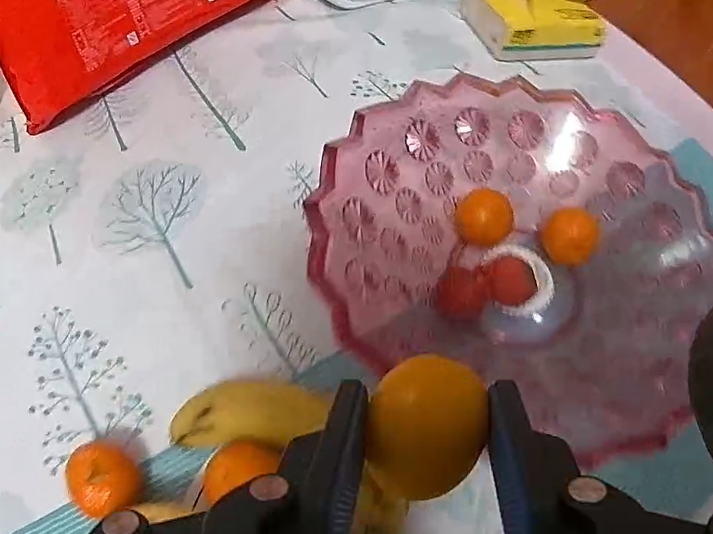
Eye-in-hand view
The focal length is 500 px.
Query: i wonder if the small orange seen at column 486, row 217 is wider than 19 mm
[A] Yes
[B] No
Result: A
